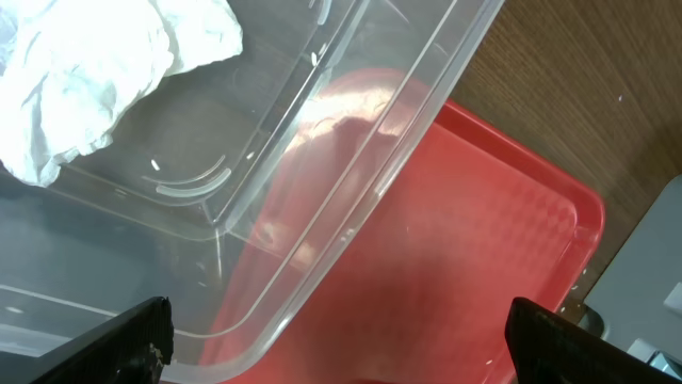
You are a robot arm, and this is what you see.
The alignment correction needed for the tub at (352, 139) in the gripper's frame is 0.3 inches right and 0.4 inches up.
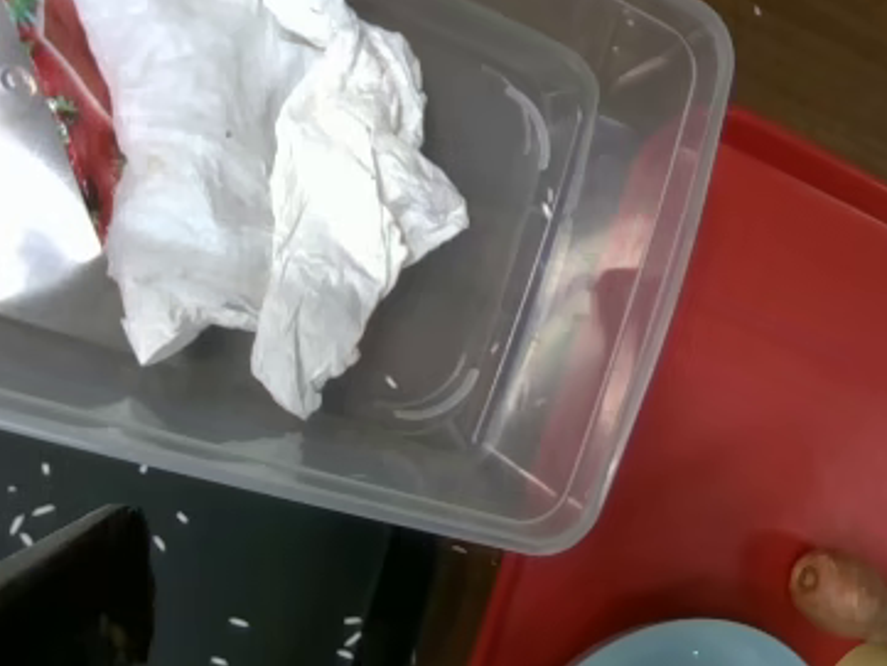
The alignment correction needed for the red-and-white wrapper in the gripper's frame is 6.4 inches left and 0.7 inches up.
